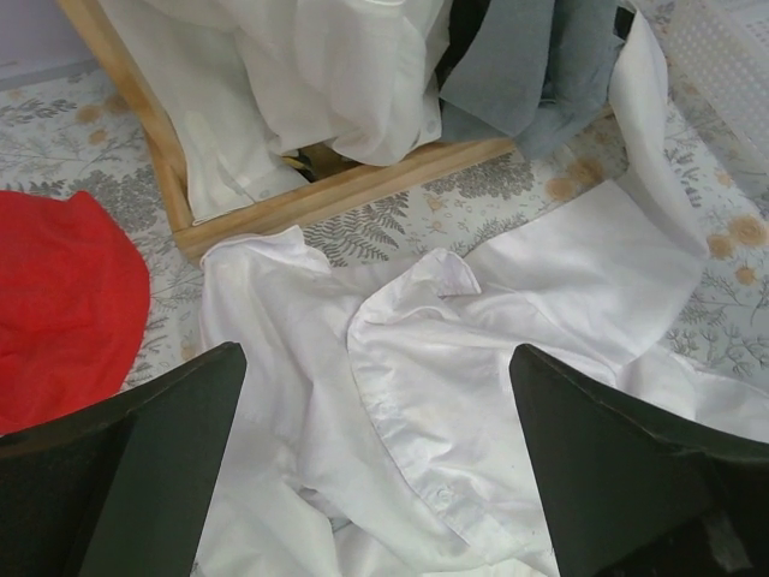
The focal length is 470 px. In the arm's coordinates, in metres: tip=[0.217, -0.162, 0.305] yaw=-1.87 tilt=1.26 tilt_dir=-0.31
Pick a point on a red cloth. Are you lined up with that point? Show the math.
Red cloth: pixel (73, 273)
Going straight down, the gripper lands at: (375, 428)
Offset right in the picture: about -0.294 m
Offset up in the picture: about 0.149 m
Picture right, in the arm's axes = (cos(yaw), sin(yaw)) = (cos(-1.87), sin(-1.87)) = (-0.295, -0.956)
Picture up, in the arm's axes = (-sin(yaw), cos(yaw)) = (0.956, -0.295)
Move = offset right * picture right + offset up * picture up = -0.294 * (-0.295, -0.956) + 0.149 * (0.956, -0.295) = (0.229, 0.237) m
New position = tip + move = (0.217, -0.162) + (0.229, 0.237) = (0.446, 0.075) m
Distance to move = sqrt(0.229^2 + 0.237^2) = 0.330 m
Lined up (within 0.02 m)? 0.330 >= 0.02, so no
